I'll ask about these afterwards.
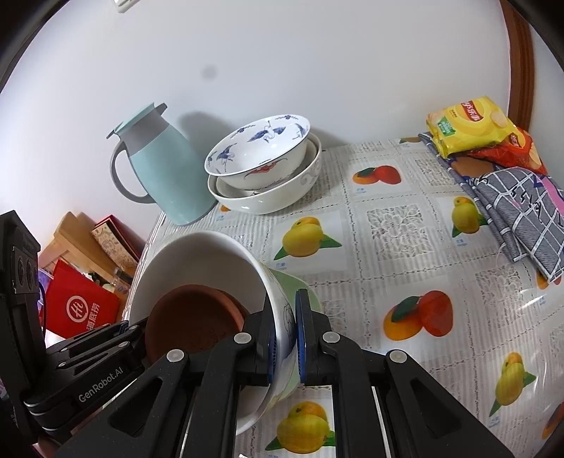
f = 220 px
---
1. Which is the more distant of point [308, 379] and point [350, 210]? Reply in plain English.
Looking at point [308, 379] and point [350, 210], the one further back is point [350, 210].
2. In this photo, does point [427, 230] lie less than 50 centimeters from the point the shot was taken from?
yes
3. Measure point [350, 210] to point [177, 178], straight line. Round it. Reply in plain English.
A string stretched from point [350, 210] to point [177, 178] would measure 29 centimeters.
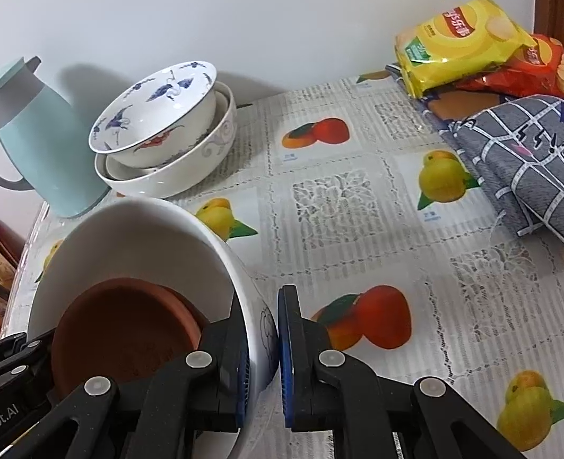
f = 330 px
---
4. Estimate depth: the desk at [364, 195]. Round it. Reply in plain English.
The camera sees the desk at [364, 195] at a depth of 31 centimeters.
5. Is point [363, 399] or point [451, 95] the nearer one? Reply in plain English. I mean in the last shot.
Of point [363, 399] and point [451, 95], nearest the camera position is point [363, 399].
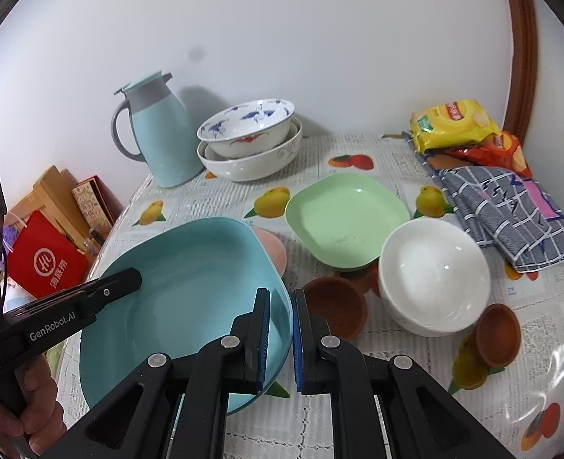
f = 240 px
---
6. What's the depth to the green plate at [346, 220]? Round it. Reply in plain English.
The image puts the green plate at [346, 220] at a depth of 31 centimeters.
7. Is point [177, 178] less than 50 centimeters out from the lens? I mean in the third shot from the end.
yes
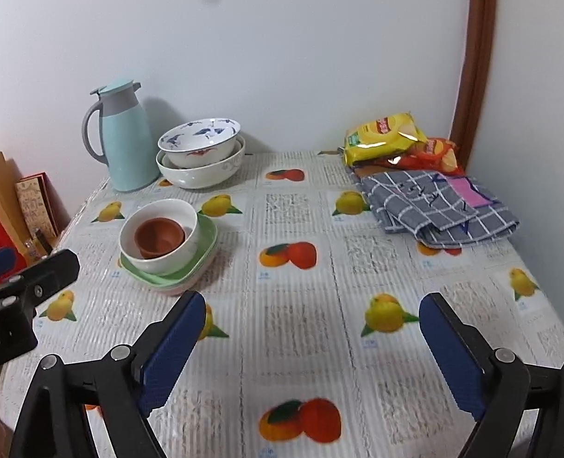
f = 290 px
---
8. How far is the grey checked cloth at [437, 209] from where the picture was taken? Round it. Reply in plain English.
From the viewpoint of this photo, the grey checked cloth at [437, 209] is 45 centimeters away.
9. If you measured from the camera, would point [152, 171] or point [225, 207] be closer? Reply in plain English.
Of the two, point [152, 171] and point [225, 207], the one nearest the camera is point [225, 207].
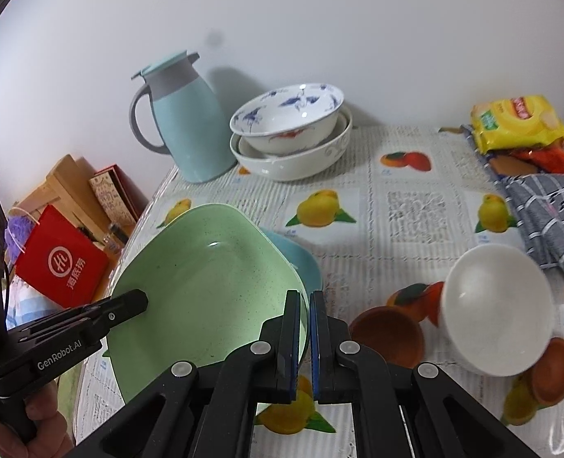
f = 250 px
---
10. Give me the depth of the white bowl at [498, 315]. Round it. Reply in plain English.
The scene depth at the white bowl at [498, 315] is 18 centimeters.
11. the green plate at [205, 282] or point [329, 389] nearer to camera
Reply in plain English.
Of the green plate at [205, 282] and point [329, 389], the lower depth value goes to point [329, 389].
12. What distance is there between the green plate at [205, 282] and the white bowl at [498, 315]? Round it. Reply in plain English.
As the crow flies, the green plate at [205, 282] to the white bowl at [498, 315] is 28 centimeters.
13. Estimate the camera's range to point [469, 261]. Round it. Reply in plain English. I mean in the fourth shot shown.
From the lens, point [469, 261] is about 39 centimeters away.
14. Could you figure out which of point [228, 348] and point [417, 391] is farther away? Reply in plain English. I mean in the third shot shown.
Ranking point [228, 348] and point [417, 391] by depth, the farther comes out as point [228, 348].
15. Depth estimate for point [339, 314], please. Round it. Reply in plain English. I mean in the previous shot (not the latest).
The image puts point [339, 314] at a depth of 34 centimeters.
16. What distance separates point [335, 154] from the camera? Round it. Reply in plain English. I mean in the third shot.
Relative to the camera, point [335, 154] sits at a depth of 43 centimeters.
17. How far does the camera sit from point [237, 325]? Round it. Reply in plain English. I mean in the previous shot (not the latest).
Point [237, 325] lies at roughly 34 centimeters from the camera.
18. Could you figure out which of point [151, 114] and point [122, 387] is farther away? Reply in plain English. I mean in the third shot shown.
Between point [151, 114] and point [122, 387], the one lying at greater depth is point [151, 114].
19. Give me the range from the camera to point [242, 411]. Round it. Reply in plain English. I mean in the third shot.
The distance from the camera to point [242, 411] is 17 centimeters.
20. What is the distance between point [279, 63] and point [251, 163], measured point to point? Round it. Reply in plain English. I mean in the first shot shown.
The Euclidean distance from point [279, 63] to point [251, 163] measures 20 centimeters.
